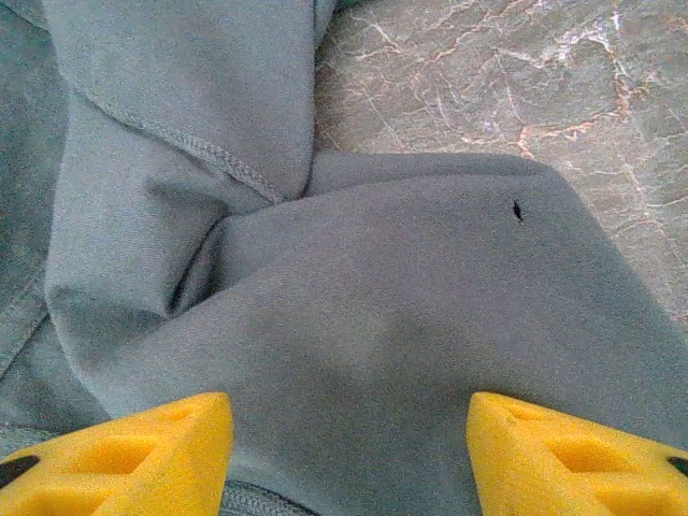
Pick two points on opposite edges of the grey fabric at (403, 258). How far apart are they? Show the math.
Real size ≈ 16.4 cm
Edge pixels: (48, 254), (624, 262)
Size in pixels = √((624 − 48)² + (262 − 254)²) = 576 px
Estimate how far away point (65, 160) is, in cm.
14.0
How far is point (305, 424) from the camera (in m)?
0.106
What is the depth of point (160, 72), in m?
0.127
